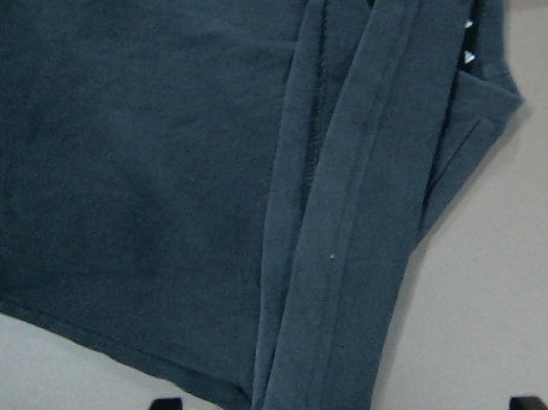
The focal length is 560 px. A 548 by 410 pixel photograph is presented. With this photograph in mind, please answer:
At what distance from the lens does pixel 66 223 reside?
291mm

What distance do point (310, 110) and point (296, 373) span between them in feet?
0.419

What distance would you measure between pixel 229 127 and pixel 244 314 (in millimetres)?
98

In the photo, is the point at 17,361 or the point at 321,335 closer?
the point at 321,335

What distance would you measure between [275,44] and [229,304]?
0.140 meters

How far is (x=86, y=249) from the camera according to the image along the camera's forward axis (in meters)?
0.288

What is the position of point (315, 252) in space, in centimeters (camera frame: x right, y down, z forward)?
(1.9, 2.2, 25.6)

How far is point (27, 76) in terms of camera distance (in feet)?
1.032

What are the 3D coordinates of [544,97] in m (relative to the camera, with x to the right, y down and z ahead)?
(0.139, -0.055, 0.279)

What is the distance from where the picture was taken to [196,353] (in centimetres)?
27.3

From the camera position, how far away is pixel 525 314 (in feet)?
0.827

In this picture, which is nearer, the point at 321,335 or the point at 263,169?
the point at 321,335

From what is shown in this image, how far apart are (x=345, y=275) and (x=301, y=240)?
2.6 cm

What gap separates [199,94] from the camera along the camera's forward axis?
0.993ft

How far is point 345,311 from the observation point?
252 millimetres

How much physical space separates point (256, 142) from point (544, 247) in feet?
0.499

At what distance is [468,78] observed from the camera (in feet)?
0.898

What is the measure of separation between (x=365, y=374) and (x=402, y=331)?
0.090 feet

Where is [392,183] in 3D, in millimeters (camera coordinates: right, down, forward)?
(56, -10, 262)

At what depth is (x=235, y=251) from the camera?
0.281m
